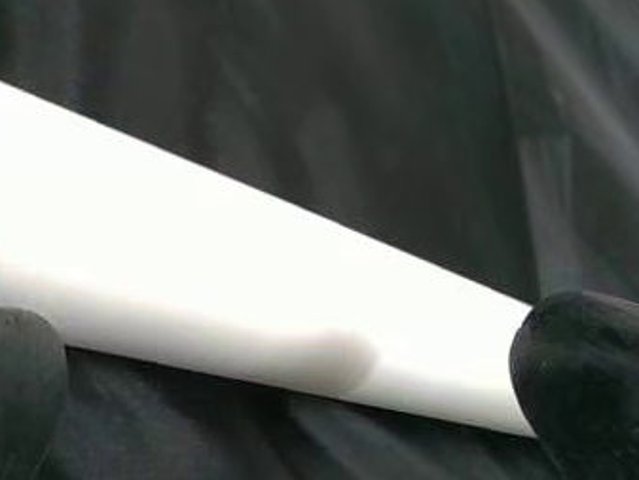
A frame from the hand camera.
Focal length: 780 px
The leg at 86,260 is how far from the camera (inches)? 4.4 inches
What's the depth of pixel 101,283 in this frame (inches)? 4.5 inches
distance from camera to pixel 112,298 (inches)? 4.6 inches
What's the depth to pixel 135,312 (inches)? 4.7 inches
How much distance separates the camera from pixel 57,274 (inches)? 4.3 inches
